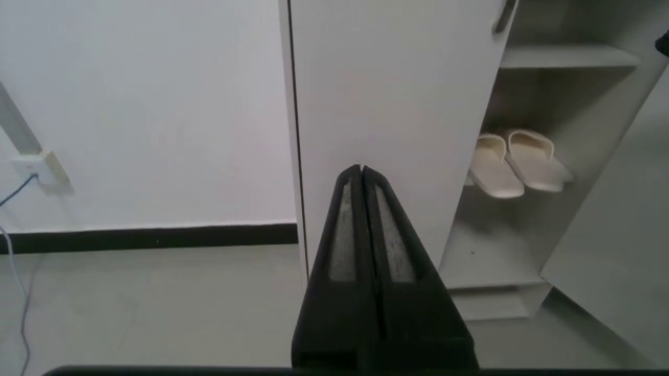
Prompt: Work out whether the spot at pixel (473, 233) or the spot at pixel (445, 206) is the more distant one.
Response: spot at pixel (473, 233)

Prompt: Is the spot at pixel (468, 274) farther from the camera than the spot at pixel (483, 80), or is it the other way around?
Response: spot at pixel (468, 274)

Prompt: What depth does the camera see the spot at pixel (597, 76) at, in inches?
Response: 24.5

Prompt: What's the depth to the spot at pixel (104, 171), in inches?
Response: 34.2

